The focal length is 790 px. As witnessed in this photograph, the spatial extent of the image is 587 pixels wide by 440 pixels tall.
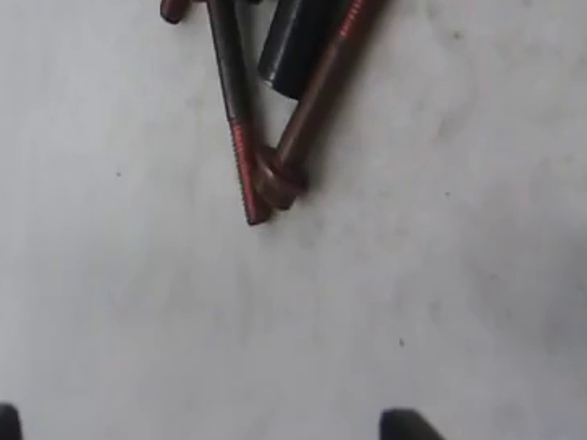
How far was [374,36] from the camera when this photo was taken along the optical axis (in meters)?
0.230

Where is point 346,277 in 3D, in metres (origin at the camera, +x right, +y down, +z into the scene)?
(0.016, 0.017, 0.238)

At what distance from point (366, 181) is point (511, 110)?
0.146ft

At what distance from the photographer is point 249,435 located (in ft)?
0.867

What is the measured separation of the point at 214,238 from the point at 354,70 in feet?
0.241

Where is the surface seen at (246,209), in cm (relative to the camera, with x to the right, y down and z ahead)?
(-1.5, -0.3, 24.9)

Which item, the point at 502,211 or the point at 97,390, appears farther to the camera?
the point at 97,390

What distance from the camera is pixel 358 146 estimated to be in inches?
9.22

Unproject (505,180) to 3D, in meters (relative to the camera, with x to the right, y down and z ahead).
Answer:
(0.054, -0.010, 0.211)

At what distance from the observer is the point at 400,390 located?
231mm

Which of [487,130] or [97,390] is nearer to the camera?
[487,130]

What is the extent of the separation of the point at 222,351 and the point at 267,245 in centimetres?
4.2

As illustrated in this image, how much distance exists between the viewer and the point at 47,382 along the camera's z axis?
320 millimetres

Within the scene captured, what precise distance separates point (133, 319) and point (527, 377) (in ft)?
0.467

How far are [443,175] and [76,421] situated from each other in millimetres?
180

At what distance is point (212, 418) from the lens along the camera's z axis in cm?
27.3

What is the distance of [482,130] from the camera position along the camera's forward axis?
0.214 metres

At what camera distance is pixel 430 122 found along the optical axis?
221 millimetres

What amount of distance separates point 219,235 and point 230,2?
0.245 ft

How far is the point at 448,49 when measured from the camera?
8.58 inches
